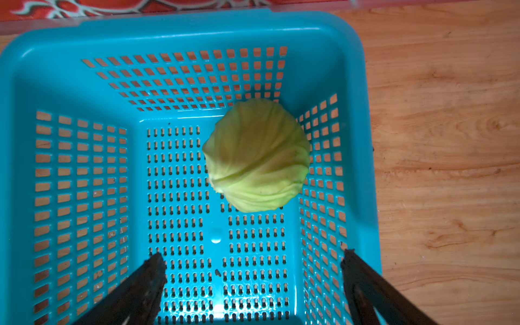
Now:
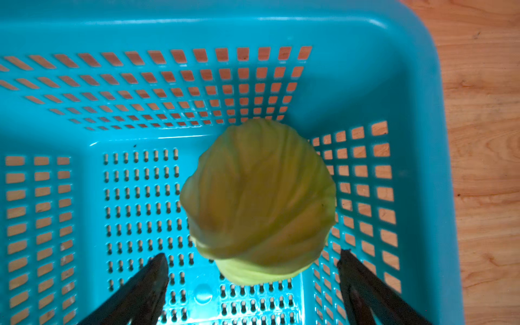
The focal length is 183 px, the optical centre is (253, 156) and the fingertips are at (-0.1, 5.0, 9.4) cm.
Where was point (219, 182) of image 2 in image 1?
[228, 134]
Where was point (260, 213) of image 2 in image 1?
[253, 151]
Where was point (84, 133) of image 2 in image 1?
[136, 112]
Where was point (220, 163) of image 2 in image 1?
[229, 123]
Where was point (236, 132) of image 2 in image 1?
[240, 104]
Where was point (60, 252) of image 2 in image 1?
[119, 194]
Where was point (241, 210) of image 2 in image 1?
[241, 150]
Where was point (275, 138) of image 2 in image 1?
[265, 107]
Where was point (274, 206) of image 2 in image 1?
[262, 147]
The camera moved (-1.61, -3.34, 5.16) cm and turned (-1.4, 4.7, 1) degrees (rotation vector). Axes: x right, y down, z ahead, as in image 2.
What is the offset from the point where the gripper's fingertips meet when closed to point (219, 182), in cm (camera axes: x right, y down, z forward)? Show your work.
In image 1: (228, 134)
Lens distortion: small
Corrected for the turn = (228, 134) rotated by (1.4, -4.7, -1) degrees = (212, 130)
Disparity in y = 130 − 182 = -52 px
Pixels from centre = 130 − 156 = -26 px
Depth = (focal length × move down − pixels from centre × move ahead) ÷ disparity = (183 × (-3.34) − (-26) × 5.16) ÷ (-52) = (-611.22 − (-134.16)) ÷ (-52) = -477.06 ÷ (-52) = 9.2 cm
Right of the camera = (x − centre x) × depth ÷ focal length = (219 − 253) × 9.2 ÷ 183 = -1.7 cm
Down from the camera = (y − centre y) × depth ÷ focal length = (182 − 156) × 9.2 ÷ 183 = 1.3 cm
Offset = (right, down, depth) − fingertips = (-1.7, 1.3, 9.2) − (-0.1, 5.0, 9.4) = (-1.6, -3.7, -0.2) cm
Would closing now pinch that exact spot? no
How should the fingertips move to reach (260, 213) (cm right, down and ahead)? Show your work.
In image 1: (253, 151)
Lens distortion: small
Corrected for the turn = (253, 151) rotated by (1.4, -4.7, -1) degrees = (238, 147)
Disparity in y = 147 − 213 = -66 px
Pixels from centre = 147 − 156 = -9 px
Depth = (focal length × move down − pixels from centre × move ahead) ÷ disparity = (183 × (-3.34) − (-9) × 5.16) ÷ (-66) = (-611.22 − (-46.44)) ÷ (-66) = -564.78 ÷ (-66) = 8.6 cm
Right of the camera ≈ 0.3 cm
Down from the camera ≈ 2.5 cm
Offset = (right, down, depth) − fingertips = (0.3, 2.5, 8.6) − (-0.1, 5.0, 9.4) = (0.4, -2.5, -0.8) cm
Would closing now pinch that exact spot? no
